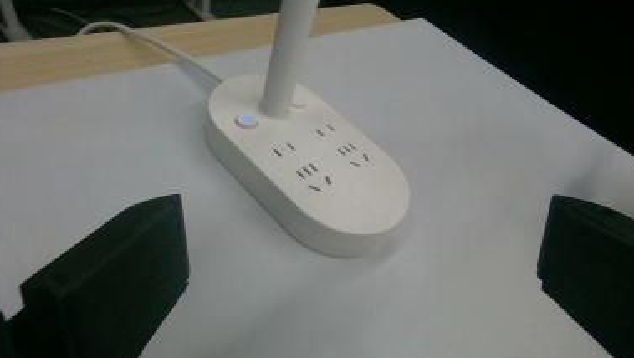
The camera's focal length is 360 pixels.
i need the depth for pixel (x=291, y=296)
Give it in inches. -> It's about 9 inches away.
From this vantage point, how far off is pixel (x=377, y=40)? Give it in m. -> Depth: 0.50 meters.
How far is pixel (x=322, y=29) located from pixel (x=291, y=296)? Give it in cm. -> About 41 centimeters apart.
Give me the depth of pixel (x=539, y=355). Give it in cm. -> Close to 24 centimeters.
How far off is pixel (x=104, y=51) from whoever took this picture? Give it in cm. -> Pixel (x=104, y=51) sits about 37 centimeters away.
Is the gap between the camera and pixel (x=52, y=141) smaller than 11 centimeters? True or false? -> False.
